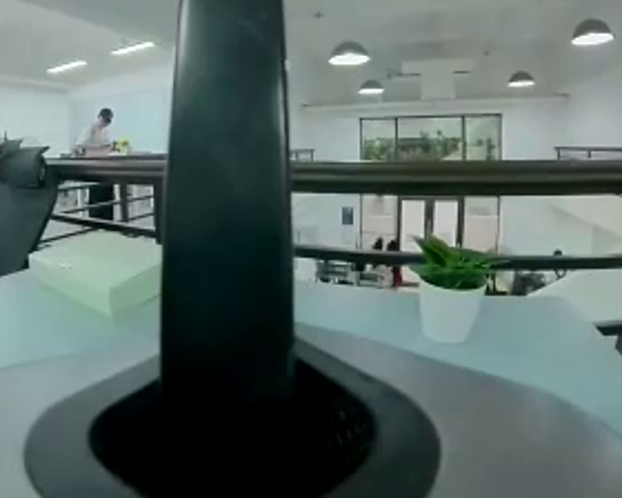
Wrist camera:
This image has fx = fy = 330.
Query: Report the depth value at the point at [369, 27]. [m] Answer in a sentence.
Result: Relative to the camera, the point at [369, 27] sits at a depth of 4.26 m.
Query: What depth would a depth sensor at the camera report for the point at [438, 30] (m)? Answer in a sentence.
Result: The camera depth at the point at [438, 30] is 4.37 m.
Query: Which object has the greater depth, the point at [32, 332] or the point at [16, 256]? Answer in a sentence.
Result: Of the point at [32, 332] and the point at [16, 256], the camera is farther from the point at [16, 256].
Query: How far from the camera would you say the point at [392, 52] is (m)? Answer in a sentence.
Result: The camera is separated from the point at [392, 52] by 4.97 m.
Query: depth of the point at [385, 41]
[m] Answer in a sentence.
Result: The point at [385, 41] sits 4.65 m from the camera.
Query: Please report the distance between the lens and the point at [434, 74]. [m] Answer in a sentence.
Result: Seen from the camera, the point at [434, 74] lies at a depth of 5.17 m.
